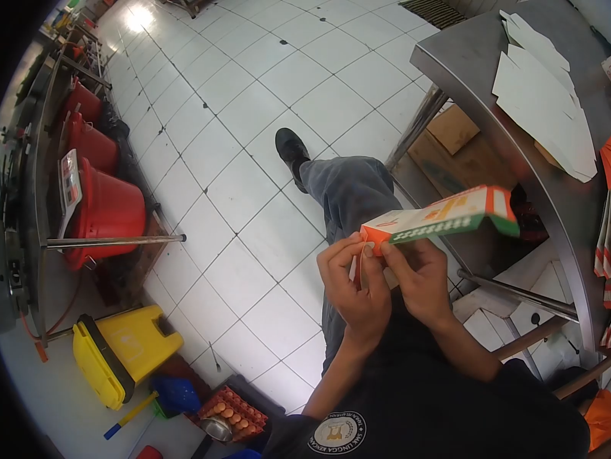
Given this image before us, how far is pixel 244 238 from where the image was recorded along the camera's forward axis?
1081 mm

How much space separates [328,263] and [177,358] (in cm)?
149.9

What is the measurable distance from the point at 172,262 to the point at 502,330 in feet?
5.46

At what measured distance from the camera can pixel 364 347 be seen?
0.27 metres

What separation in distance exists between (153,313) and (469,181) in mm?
1698

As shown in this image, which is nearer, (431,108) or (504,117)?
(504,117)

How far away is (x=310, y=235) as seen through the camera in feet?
3.31

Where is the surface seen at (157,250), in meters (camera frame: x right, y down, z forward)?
(-0.750, 0.101, 1.000)

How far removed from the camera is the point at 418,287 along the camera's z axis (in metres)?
0.24

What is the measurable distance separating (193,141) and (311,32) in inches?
37.35

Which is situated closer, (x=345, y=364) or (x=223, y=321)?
(x=345, y=364)

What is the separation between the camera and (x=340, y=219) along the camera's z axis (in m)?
0.40

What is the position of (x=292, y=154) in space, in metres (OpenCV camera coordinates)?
(-0.052, -0.268, 0.813)

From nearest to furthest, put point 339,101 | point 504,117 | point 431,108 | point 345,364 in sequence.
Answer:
point 504,117
point 345,364
point 431,108
point 339,101

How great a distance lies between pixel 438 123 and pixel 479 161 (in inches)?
7.02

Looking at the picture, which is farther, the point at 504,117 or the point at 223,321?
the point at 223,321

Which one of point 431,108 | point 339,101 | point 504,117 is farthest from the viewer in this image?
point 339,101

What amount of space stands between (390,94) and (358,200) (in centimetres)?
96.8

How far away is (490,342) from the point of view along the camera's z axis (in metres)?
0.65

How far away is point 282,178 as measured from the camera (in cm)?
105.0

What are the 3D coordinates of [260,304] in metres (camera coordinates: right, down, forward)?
(-0.223, 0.357, 1.074)

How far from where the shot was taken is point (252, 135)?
1084 millimetres

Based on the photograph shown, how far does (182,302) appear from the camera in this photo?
3.857 ft
